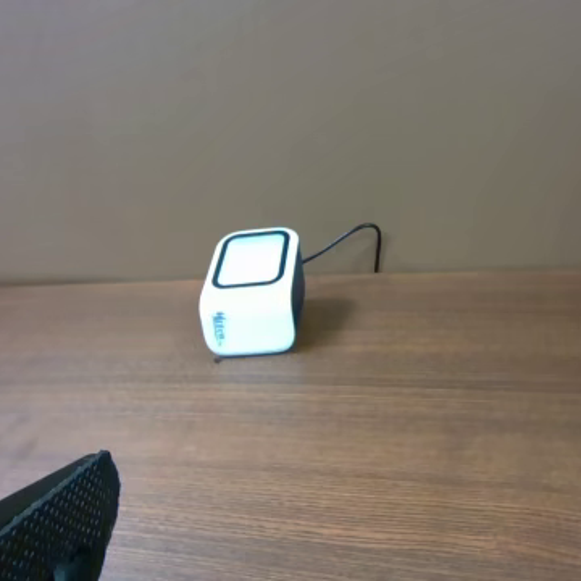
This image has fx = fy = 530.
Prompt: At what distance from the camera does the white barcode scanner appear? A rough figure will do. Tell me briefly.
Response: Maybe 0.49 metres.

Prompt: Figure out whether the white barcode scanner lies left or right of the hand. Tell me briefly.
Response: Confirmed: left.

